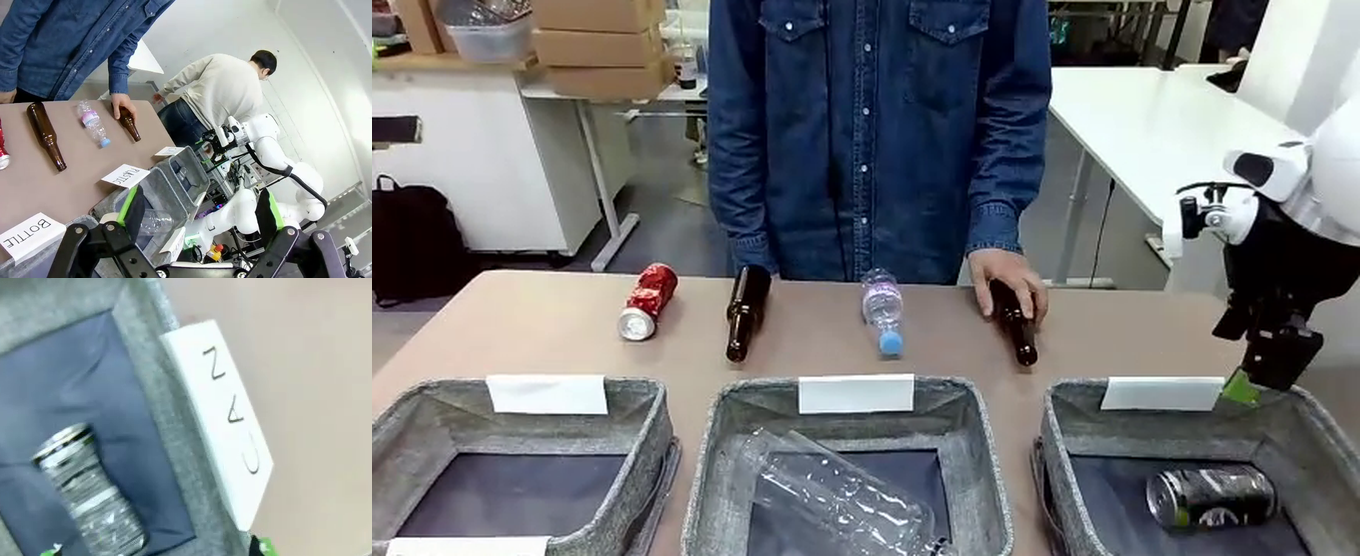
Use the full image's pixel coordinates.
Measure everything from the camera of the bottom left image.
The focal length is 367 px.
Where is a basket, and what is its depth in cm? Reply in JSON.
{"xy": [152, 304], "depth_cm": 18.8}
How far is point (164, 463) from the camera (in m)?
0.306
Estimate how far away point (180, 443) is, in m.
0.293
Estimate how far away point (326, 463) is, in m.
0.325
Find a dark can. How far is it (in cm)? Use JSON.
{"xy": [93, 500], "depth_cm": 27.1}
